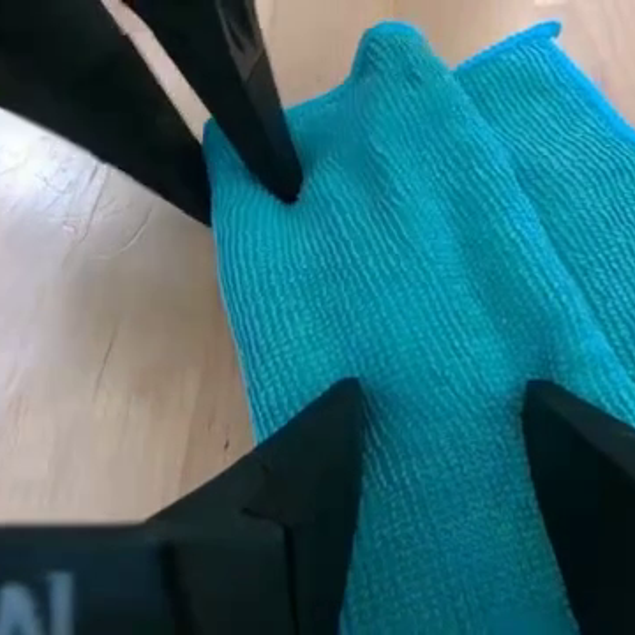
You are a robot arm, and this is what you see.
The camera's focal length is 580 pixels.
**Operator question: is the teal towel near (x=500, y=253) to the gripper's left in this view? True or false?**
False

